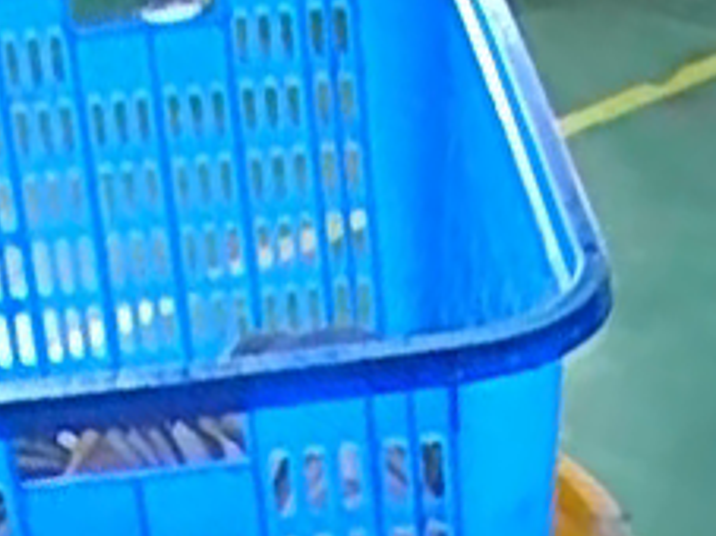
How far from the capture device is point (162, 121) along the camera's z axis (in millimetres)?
1491

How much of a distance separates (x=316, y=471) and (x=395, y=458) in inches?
1.48

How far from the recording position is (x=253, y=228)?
1.536 metres

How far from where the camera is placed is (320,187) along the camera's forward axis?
152.2cm

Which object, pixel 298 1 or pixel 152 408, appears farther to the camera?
pixel 298 1

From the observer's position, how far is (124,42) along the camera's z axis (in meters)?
1.491

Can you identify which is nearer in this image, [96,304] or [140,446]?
[140,446]

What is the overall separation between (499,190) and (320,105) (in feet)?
0.789

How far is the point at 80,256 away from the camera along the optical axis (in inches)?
59.46

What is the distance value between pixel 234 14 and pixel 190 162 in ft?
0.366

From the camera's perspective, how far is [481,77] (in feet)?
4.219

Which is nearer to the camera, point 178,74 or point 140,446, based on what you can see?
point 140,446

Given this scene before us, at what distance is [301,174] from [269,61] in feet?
0.280

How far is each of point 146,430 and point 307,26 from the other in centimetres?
62.7

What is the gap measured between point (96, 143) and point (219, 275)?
0.136 metres

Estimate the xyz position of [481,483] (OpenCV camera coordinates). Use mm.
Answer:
(58, 102, 980)

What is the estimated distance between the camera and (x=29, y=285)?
1520 millimetres

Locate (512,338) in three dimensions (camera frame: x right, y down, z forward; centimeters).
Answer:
(6.6, 3.0, 89.0)

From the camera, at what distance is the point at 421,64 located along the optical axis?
4.598 feet

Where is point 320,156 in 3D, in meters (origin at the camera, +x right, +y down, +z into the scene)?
(-0.028, -0.081, 1.511)

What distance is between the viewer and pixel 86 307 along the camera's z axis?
4.986ft
